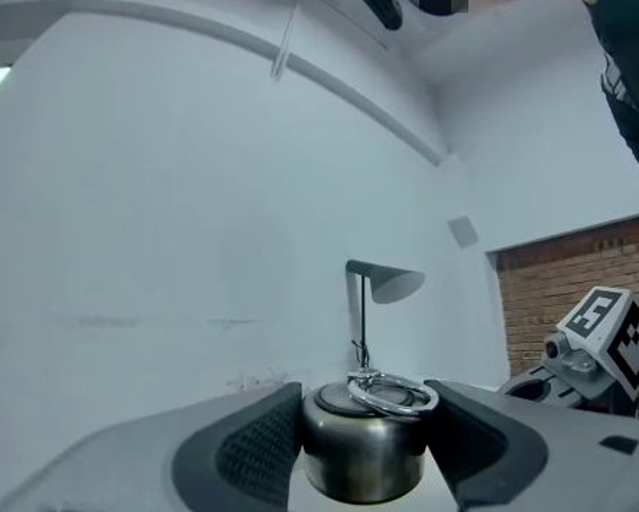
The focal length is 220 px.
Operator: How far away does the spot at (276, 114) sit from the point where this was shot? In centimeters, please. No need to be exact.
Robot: Roughly 75 cm.
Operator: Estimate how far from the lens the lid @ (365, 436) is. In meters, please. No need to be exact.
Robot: Roughly 0.07 m.
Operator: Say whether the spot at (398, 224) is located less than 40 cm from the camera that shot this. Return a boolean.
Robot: False
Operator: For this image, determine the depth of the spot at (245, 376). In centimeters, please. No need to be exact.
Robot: Roughly 49 cm.
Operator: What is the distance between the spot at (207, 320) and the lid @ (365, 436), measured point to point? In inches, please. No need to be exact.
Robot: Roughly 20 in.
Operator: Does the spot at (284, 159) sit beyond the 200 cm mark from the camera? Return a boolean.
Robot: False
